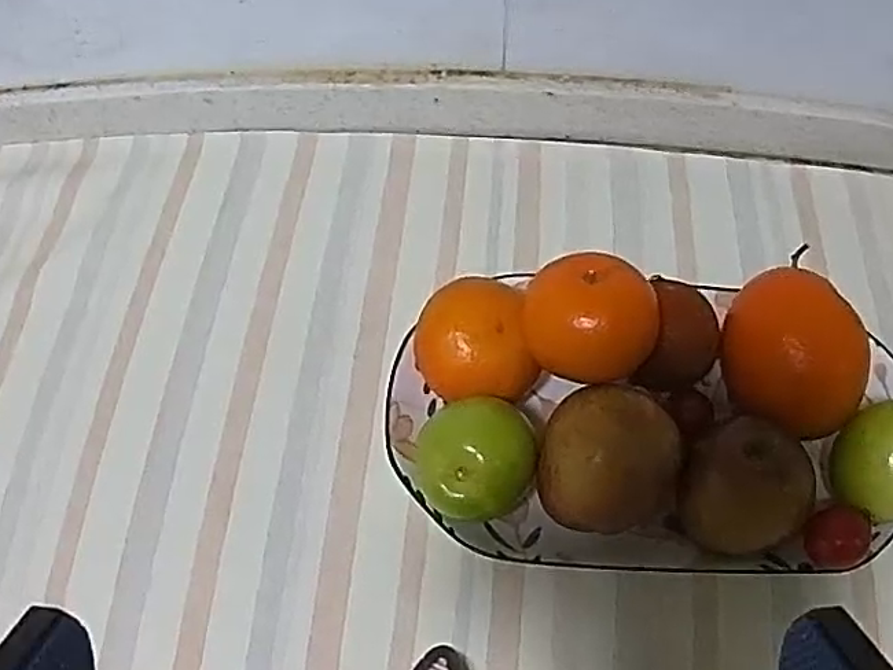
Prompt: To make the green apple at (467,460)'s bounding box enclose the brown fruit at (613,453) as well, do you extend it on the left or right side?
Response: Right

Prompt: In a y-up frame laid over the photo, is the y component of the offset vector from the orange at (590,310) toward the brown fruit at (613,453) positive or negative?
Response: Negative

Prompt: If the green apple tows the brown fruit at (613,453) behind it, which way is the pair heading in the image, left or right?
Response: Left

Prompt: If the image is read out row by row starting from the top, is the green apple reached before the orange at (590,310)?
Response: No

